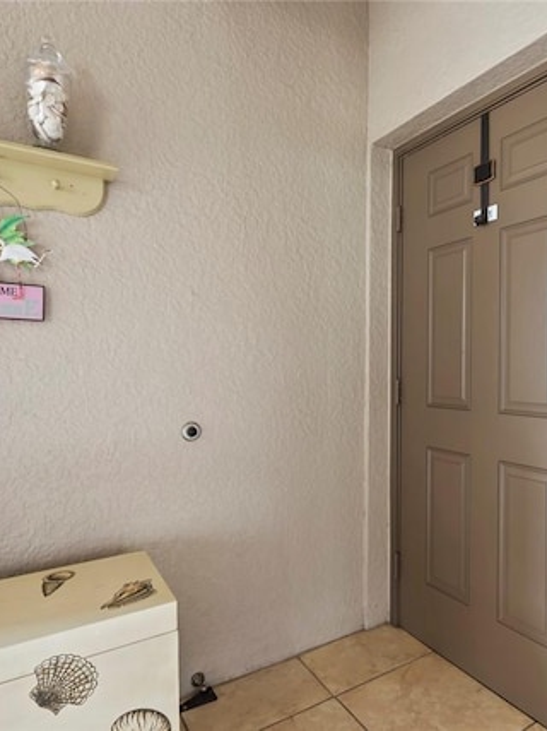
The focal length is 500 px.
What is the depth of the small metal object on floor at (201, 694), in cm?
173.9
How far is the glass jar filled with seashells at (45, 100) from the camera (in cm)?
139.5
